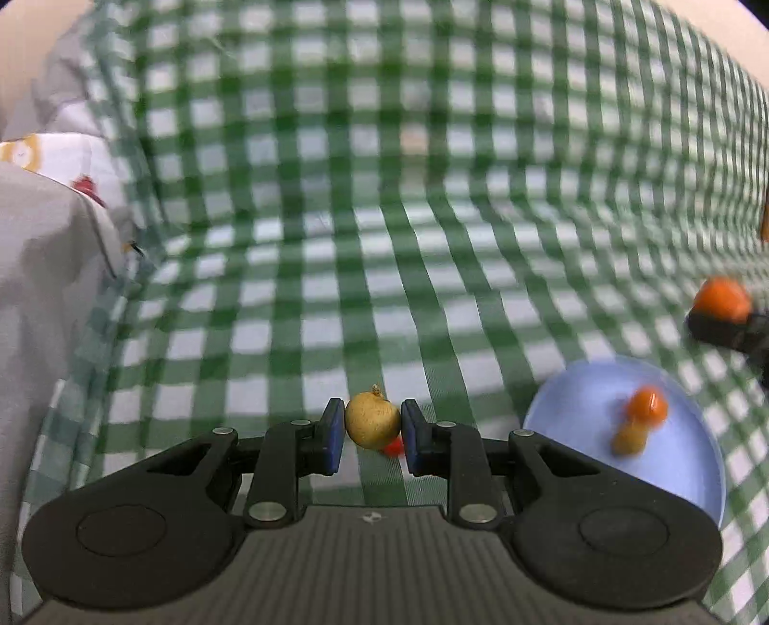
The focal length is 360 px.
Operator: Would the small yellow fruit at (372, 419) go between two walls 40 mm apart?
1) No
2) Yes
Robot: 2
Operator: Which one's nearer, the checked cloth or the small yellow fruit at (372, 419)?
1) the small yellow fruit
2) the checked cloth
Robot: 1
